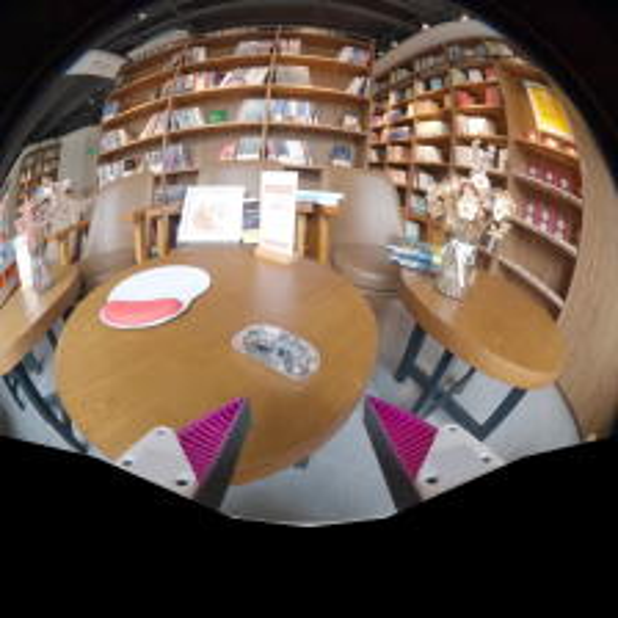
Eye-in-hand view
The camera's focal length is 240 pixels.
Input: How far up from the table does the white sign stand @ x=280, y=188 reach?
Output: Its top is 20.6 centimeters up.
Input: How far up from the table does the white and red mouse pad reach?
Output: It's 2.1 centimeters tall.
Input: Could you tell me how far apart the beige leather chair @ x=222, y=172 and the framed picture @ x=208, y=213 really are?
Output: That's roughly 25.3 centimeters.
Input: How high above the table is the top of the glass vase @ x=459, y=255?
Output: It reaches 14.2 centimeters.
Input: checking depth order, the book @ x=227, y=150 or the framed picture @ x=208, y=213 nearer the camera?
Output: The closer one is the framed picture.
